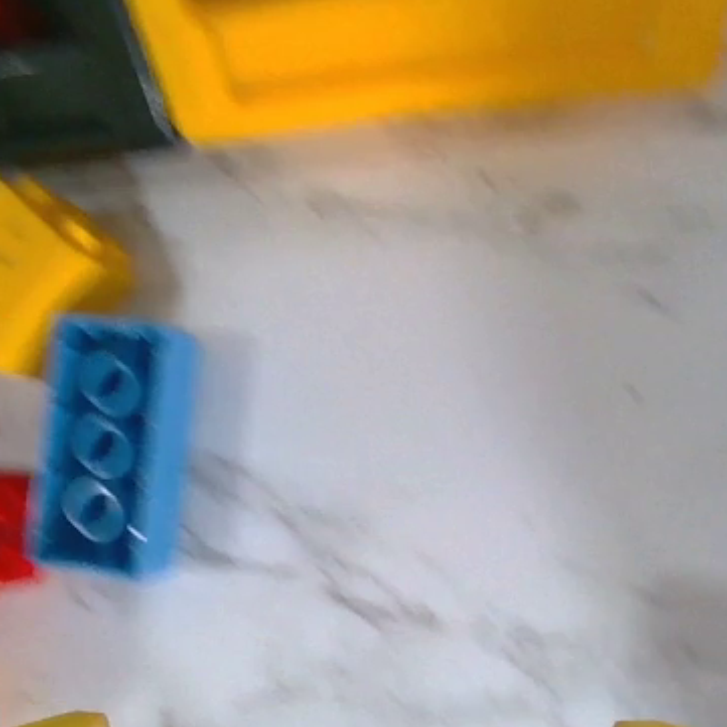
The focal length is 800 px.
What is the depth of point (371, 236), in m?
0.21
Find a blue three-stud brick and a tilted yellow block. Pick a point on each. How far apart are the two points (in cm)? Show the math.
Blue three-stud brick: at (111, 472), depth ≈ 19.8 cm
Tilted yellow block: at (15, 266), depth ≈ 19.5 cm
Difference across the image ≈ 5.6 cm
Depth difference = 19.8 - 19.5 = 0.3 cm
Total distance = √(difference across the image² + depth difference²) = √(5.6² + 0.3²) = 5.6 cm
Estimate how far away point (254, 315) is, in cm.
21.4
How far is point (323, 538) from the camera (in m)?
0.21
